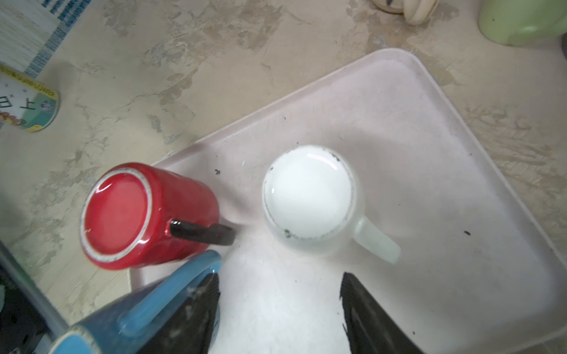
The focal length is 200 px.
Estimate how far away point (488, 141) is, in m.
0.19
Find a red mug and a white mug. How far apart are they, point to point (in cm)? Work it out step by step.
Red mug: at (150, 213), depth ≈ 15.1 cm
White mug: at (311, 188), depth ≈ 11.3 cm
Difference in the image plane ≈ 11.8 cm
Depth difference = 15.1 − 11.3 = 3.8 cm
Distance = √(difference in the image plane² + depth difference²) = √(11.8² + 3.8²) = 12.4 cm
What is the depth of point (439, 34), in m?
0.23
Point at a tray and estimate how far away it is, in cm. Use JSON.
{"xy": [473, 291], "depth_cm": 16.6}
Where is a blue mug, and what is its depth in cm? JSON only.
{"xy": [121, 327], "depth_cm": 13.0}
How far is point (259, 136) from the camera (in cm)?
24.4
